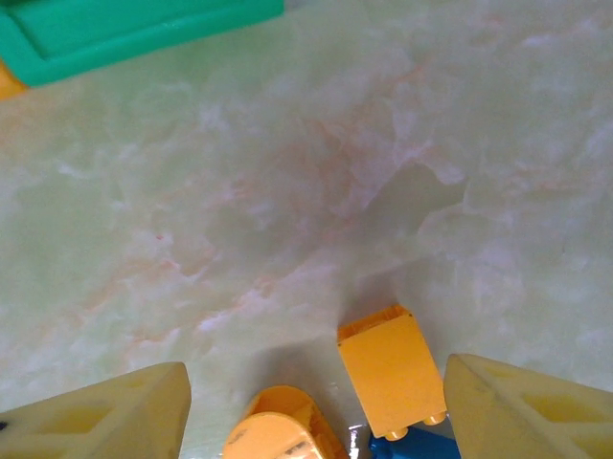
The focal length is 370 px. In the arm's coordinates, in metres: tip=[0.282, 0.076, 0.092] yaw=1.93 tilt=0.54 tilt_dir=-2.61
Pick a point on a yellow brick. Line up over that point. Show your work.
Yellow brick: at (390, 374)
Going straight down, the gripper lands at: (333, 325)
Error right in the image ≈ 0.023 m
Error up in the image ≈ -0.014 m
Image right, in the arm's axes = (cos(yaw), sin(yaw)) = (cos(1.93), sin(1.93)) = (-0.352, 0.936)
Image up, in the arm's axes = (-sin(yaw), cos(yaw)) = (-0.936, -0.352)
Move = error right · image right + error up · image up = 0.023 · (-0.352, 0.936) + (-0.014) · (-0.936, -0.352) = (0.005, 0.026) m
New position = tip + move = (0.282, 0.076) + (0.005, 0.026) = (0.287, 0.102) m
Distance to move = √(0.005² + 0.026²) = 0.026 m
Lined up already (within 0.02 m)? 0.026 ≥ 0.02, so no
